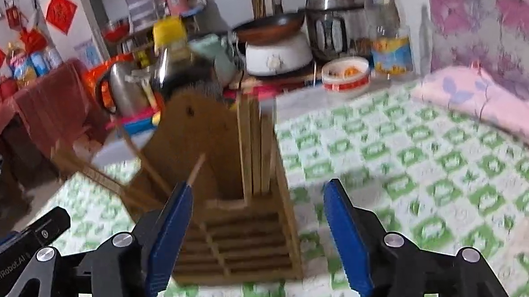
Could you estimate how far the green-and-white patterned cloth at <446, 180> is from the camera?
From the viewpoint of this photo, the green-and-white patterned cloth at <446, 180> is 28.9 centimeters away.

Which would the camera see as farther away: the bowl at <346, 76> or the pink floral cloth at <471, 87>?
In this photo, of the bowl at <346, 76> and the pink floral cloth at <471, 87>, the more distant one is the bowl.

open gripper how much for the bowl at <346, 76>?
Measured across, the bowl at <346, 76> comes to 11.1 centimeters.

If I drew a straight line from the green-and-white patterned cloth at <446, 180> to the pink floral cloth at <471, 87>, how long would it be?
The distance from the green-and-white patterned cloth at <446, 180> to the pink floral cloth at <471, 87> is 20.7 centimeters.

